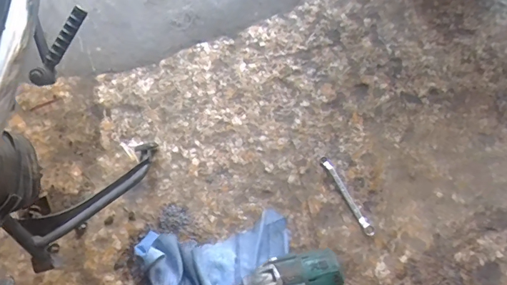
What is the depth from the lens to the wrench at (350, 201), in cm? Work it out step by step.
Opposite edges: (321, 157), (372, 235)
Physical size across the view: about 14.2 cm
Size in the image = sqrt((372 - 321)^2 + (235 - 157)^2) = 93 px
Focal length: about 430 px
Distance from the camera = focal length * physical size / size in the image = 430 * 14.2 / 93 = 65.7 cm
